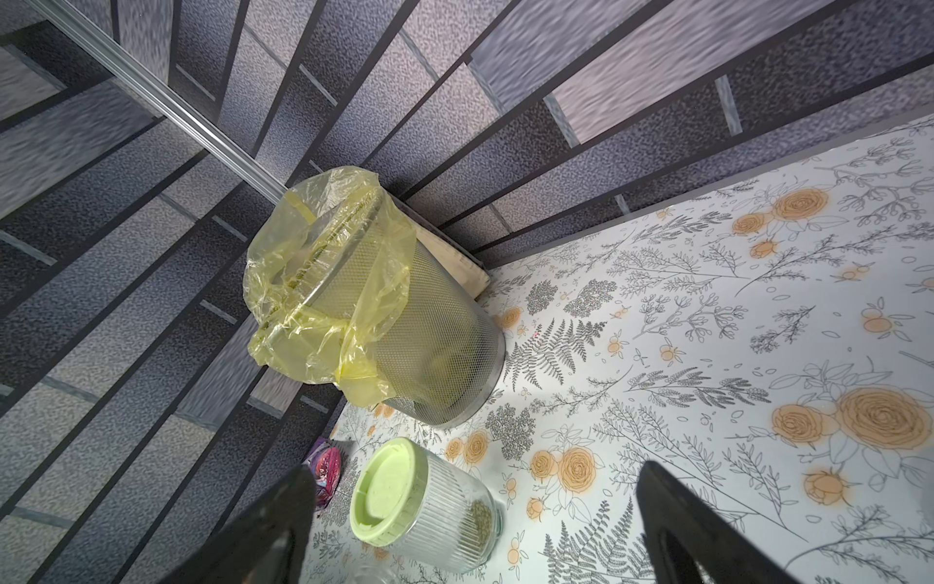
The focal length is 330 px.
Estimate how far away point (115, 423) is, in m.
0.546
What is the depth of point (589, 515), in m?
0.296
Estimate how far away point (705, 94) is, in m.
0.382
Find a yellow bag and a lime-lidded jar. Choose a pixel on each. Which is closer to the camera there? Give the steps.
Yellow bag: pixel (313, 341), depth ~ 33.0 cm
Lime-lidded jar: pixel (423, 512), depth ~ 27.5 cm
Depths: 27.5 < 33.0
Closer to the camera: lime-lidded jar
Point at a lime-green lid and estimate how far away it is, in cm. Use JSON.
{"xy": [394, 477], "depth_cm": 29.5}
